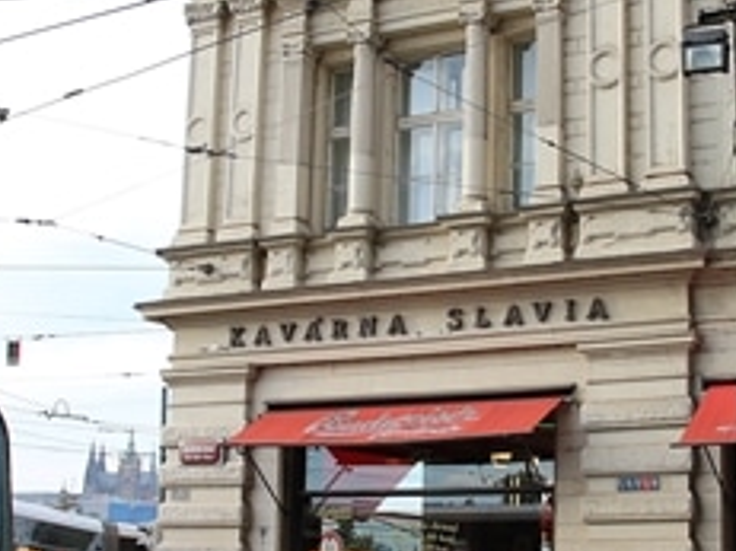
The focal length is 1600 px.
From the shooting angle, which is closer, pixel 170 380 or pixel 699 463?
pixel 699 463

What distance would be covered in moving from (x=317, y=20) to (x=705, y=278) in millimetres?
7364

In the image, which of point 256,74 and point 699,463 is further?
point 256,74

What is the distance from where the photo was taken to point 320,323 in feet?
72.5

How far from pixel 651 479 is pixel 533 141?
5108 mm

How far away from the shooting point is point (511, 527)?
66.6 feet

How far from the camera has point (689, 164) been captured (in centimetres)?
1961

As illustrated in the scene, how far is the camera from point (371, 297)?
2150cm

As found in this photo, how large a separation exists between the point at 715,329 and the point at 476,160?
4.18 metres

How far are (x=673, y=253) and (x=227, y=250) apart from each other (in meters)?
6.94

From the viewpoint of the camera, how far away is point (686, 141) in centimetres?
1964

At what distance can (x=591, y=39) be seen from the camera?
20.7 meters

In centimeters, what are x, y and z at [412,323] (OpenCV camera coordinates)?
(60, 64, 2130)

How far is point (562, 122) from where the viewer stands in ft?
68.0

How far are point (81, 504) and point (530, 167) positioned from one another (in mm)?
43999

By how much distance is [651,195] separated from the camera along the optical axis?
769 inches

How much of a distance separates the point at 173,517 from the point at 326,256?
4.28 m

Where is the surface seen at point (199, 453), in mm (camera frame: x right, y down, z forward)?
(-2353, 2502, 22635)

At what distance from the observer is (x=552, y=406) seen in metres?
19.5

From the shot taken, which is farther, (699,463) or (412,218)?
(412,218)

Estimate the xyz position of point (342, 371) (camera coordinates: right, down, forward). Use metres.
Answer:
(-0.34, 1.30, 21.87)
